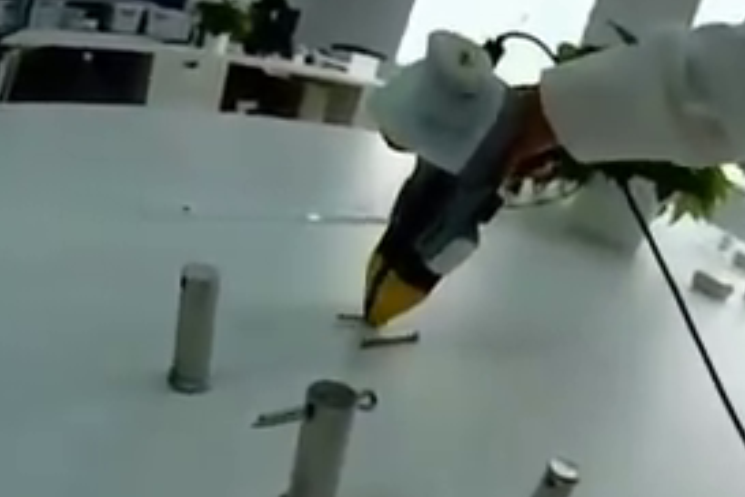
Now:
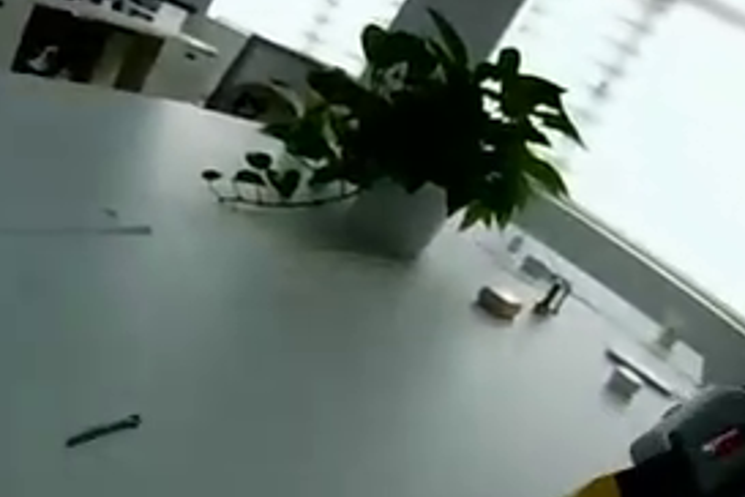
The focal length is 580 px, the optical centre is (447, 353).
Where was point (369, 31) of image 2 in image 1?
[562, 49]
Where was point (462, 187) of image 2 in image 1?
[668, 180]
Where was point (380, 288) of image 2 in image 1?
[606, 268]
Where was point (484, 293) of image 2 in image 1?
[698, 276]
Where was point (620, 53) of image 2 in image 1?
out of view
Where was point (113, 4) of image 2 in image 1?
[304, 58]
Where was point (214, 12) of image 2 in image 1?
[402, 58]
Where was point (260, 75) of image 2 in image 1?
hidden
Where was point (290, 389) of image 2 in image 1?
[538, 329]
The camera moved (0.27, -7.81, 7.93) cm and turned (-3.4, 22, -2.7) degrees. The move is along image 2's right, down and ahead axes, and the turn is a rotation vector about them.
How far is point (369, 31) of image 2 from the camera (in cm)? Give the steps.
Match in image 1: (562, 49)
Lens distortion: too large to triangulate
Depth by eye ≈ 78.1 cm
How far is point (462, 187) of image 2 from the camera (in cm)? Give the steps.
Match in image 1: (668, 180)
Lens distortion: too large to triangulate
Depth by eye ≈ 77.3 cm
